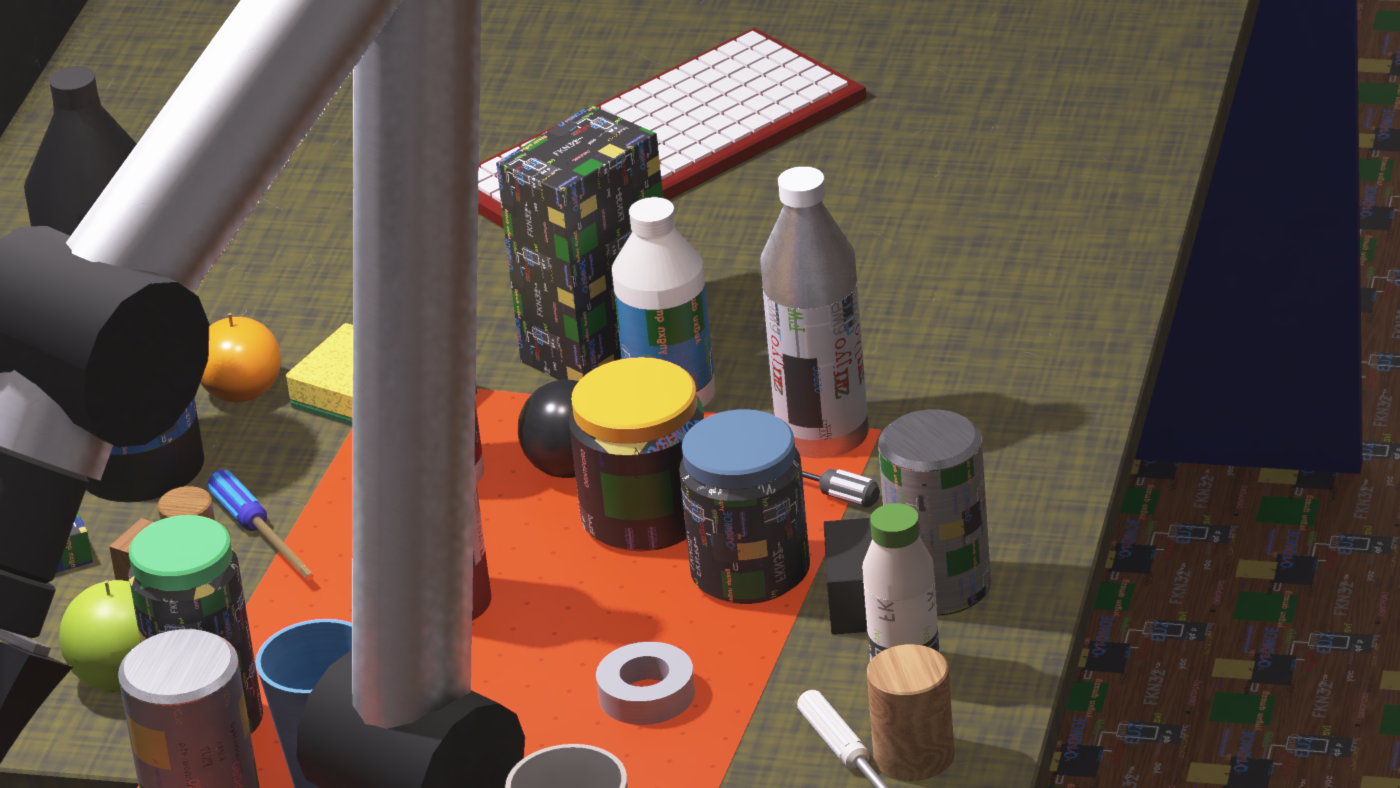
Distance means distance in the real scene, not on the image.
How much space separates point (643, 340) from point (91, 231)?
2.596 ft

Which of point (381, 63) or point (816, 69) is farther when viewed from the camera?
point (816, 69)

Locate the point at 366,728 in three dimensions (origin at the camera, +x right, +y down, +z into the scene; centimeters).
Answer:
(-19.8, 19.9, 302.1)

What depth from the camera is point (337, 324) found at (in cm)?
362.4

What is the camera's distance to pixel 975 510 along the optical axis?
3244 mm

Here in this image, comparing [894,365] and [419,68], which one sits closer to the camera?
[419,68]

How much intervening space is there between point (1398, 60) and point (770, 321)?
6.999 ft

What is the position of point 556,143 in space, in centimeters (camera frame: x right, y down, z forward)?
(-9.8, -17.2, 348.4)

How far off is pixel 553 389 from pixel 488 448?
9.0cm

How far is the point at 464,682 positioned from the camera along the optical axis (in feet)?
9.912

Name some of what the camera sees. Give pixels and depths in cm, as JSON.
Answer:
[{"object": "can", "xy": [187, 712], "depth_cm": 310.0}, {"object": "bottle", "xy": [813, 322], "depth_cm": 337.4}]

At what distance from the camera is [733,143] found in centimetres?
375.6

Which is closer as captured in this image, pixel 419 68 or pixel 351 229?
pixel 419 68

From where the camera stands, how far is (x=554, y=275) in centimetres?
348.5

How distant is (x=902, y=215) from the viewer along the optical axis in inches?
144.91

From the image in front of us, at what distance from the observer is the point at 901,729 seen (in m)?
3.120

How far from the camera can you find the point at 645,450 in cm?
331.4

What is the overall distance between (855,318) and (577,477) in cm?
21.6
